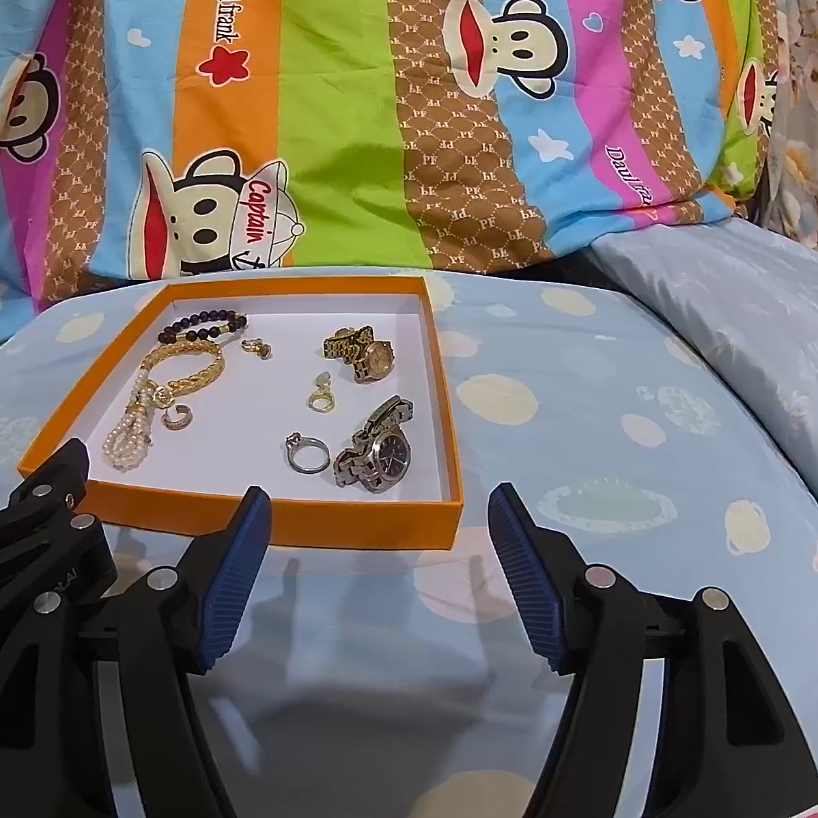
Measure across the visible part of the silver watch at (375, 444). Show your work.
Actual size: about 2.9 cm
Endpoints: (358, 431), (407, 468)
Size in the image = sqrt((407 - 358)^2 + (468 - 431)^2) = 61 px
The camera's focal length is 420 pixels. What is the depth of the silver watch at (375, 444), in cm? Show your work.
Depth = focal length * actual size / size in the image = 420 * 2.9 / 61 = 20.0 cm
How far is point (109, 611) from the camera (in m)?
0.07
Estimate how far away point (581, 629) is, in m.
0.06
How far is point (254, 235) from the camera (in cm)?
43.7
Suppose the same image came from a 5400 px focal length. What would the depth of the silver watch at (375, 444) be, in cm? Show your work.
Depth = focal length * actual size / size in the image = 5400 * 2.9 / 61 = 256.7 cm
